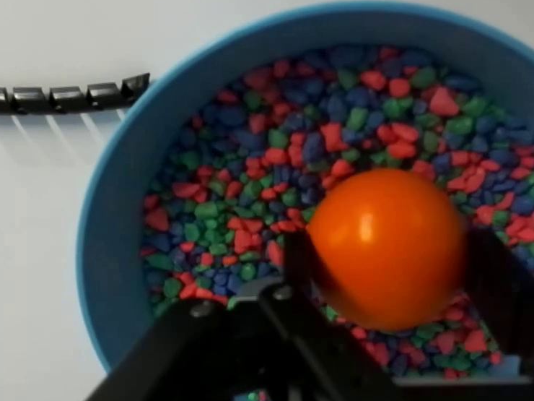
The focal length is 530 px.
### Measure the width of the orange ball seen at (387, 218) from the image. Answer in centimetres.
5 cm

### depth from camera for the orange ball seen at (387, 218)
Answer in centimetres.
15 cm

